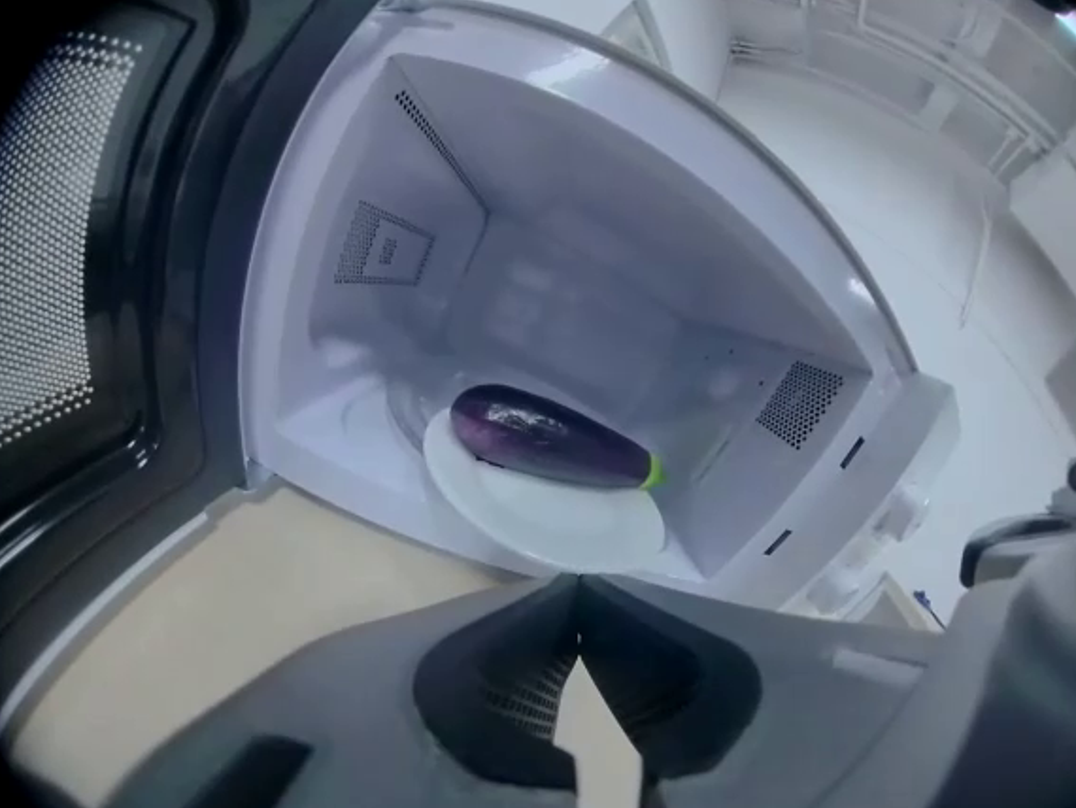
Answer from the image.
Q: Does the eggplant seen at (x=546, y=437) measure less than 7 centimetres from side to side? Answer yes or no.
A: yes
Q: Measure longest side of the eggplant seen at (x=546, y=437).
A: 13.2 centimetres
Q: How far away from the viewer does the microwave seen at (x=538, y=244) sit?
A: 29.0 centimetres
